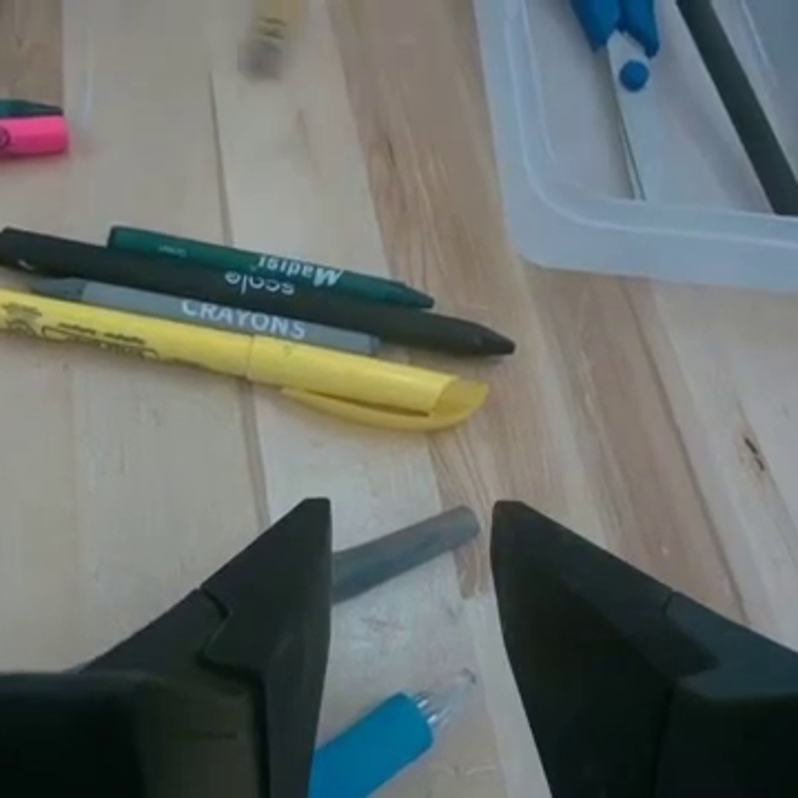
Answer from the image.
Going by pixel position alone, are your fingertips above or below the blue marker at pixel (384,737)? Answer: Above
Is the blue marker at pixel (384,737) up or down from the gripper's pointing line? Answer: Down
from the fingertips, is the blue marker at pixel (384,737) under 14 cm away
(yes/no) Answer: Yes
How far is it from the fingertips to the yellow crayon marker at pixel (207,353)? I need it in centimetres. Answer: 8.8 cm
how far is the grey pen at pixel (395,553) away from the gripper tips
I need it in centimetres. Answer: 6.5 cm
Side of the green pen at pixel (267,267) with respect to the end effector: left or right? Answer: Left
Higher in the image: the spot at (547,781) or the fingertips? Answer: The fingertips
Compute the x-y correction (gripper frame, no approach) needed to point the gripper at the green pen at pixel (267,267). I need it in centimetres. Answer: Left by 3.2 cm / up by 2.3 cm
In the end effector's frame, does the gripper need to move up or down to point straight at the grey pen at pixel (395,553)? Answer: Down
